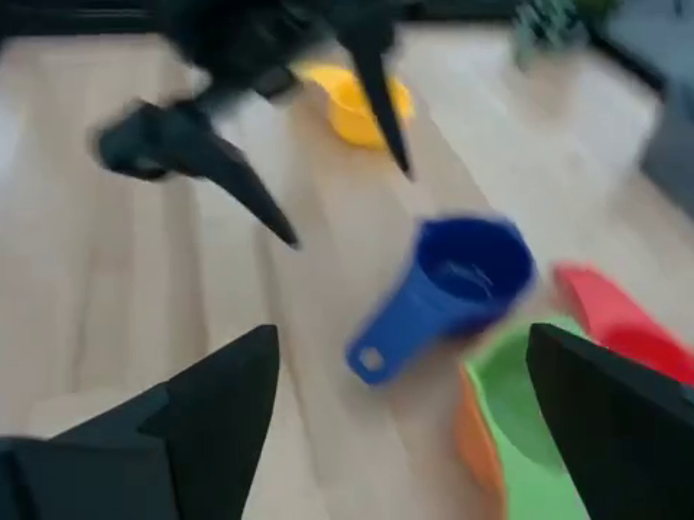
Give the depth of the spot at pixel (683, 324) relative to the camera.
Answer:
around 12.2 inches
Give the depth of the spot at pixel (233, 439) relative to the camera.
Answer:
around 3.1 inches
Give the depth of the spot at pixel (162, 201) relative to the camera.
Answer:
around 14.0 inches
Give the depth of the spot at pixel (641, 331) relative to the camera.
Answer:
around 10.7 inches
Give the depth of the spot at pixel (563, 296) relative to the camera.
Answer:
around 12.5 inches
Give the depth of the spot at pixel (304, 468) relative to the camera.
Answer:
around 9.2 inches
